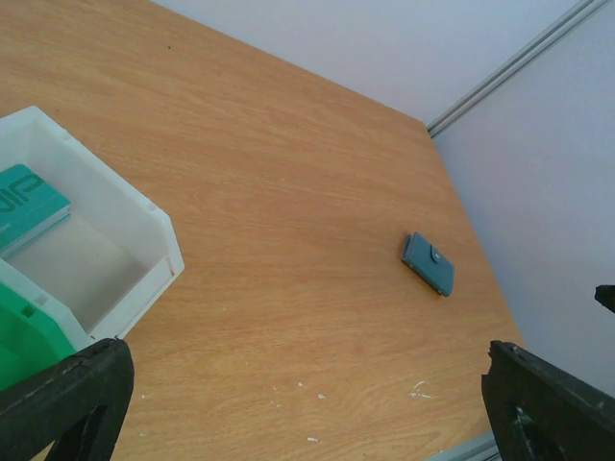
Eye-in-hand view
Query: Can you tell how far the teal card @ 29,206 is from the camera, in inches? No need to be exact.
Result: ~12 inches
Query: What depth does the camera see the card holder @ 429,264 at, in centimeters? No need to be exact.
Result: ~65 centimeters
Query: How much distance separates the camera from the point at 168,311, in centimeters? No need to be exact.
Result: ~37 centimeters
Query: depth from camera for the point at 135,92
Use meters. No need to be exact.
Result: ~0.47 meters
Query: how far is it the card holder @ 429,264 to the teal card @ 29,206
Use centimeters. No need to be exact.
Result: ~56 centimeters
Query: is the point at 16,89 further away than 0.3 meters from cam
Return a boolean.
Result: true
